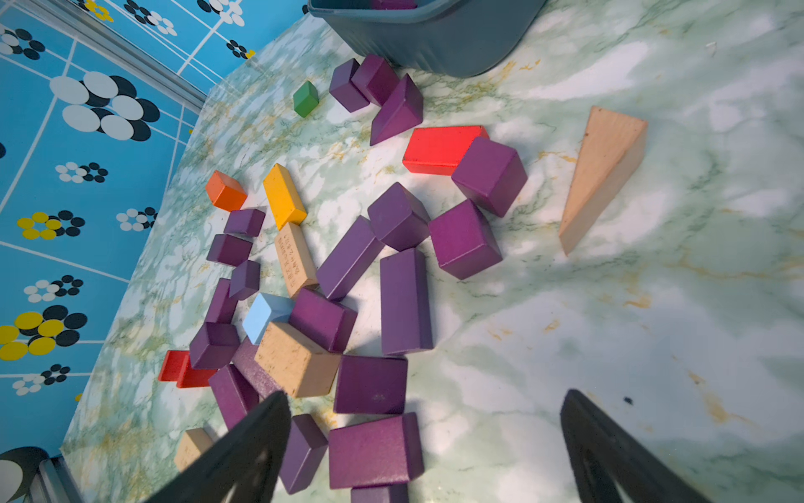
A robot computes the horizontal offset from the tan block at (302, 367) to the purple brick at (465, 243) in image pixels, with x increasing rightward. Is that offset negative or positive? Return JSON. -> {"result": "positive"}
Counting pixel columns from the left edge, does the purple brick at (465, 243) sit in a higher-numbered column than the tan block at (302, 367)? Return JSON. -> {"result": "yes"}
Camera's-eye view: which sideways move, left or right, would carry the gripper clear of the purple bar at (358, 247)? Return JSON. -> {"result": "right"}
